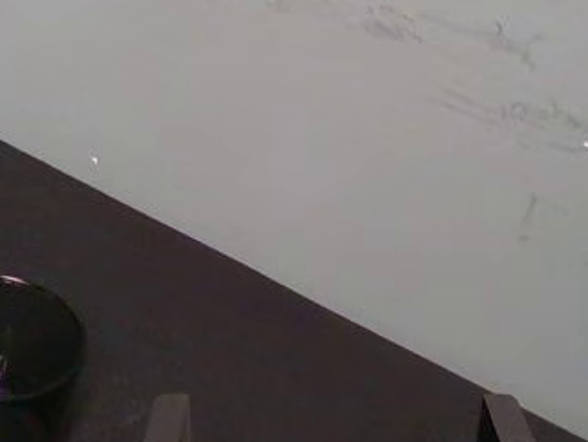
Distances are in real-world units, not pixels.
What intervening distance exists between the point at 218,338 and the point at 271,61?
0.156 m

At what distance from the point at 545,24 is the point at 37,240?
0.952ft

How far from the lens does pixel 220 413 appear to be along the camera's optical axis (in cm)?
33.3

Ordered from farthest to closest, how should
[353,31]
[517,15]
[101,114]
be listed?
[101,114], [353,31], [517,15]

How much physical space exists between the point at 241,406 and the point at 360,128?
16.4cm

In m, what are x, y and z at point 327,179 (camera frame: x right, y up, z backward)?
(0.020, 0.024, -0.420)

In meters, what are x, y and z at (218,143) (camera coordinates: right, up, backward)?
(-0.045, 0.047, -0.433)

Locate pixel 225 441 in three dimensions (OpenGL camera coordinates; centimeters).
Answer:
(-3.0, -9.7, -32.0)

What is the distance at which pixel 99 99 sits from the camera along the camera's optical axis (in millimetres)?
449

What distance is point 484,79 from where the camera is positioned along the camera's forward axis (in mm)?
371

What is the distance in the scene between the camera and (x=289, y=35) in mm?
396

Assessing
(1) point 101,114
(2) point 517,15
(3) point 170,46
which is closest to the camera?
(2) point 517,15

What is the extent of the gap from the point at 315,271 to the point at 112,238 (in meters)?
0.122

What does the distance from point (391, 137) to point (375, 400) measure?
0.142 meters

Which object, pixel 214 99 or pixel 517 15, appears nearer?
pixel 517 15

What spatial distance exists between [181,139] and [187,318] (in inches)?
4.61

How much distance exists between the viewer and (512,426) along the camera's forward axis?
16.5 centimetres

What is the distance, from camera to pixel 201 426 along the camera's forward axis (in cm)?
32.3

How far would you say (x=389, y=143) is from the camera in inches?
15.75

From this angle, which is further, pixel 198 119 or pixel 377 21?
pixel 198 119

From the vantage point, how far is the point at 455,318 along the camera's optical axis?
0.426 meters

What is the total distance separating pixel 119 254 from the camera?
0.411m

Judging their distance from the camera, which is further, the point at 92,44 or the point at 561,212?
the point at 92,44
